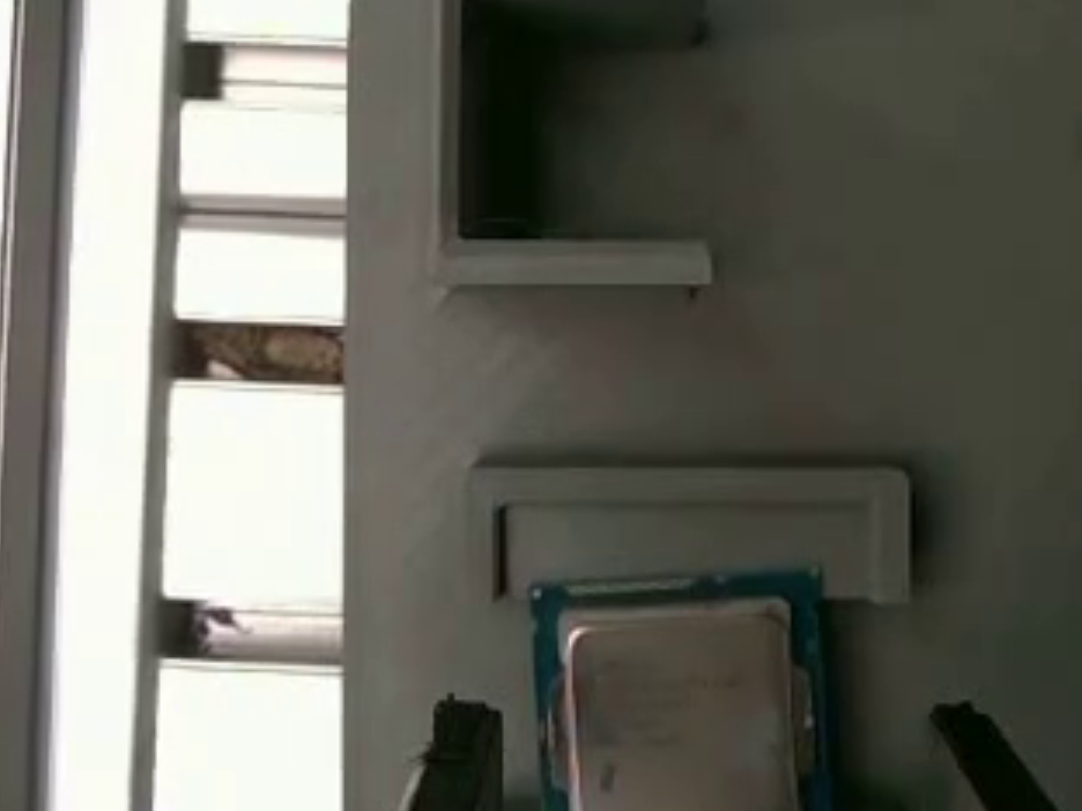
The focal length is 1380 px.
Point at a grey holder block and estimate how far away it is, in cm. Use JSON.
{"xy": [542, 525], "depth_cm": 17.9}
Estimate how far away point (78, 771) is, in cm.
19.4
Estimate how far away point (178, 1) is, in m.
0.197
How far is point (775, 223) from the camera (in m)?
0.190
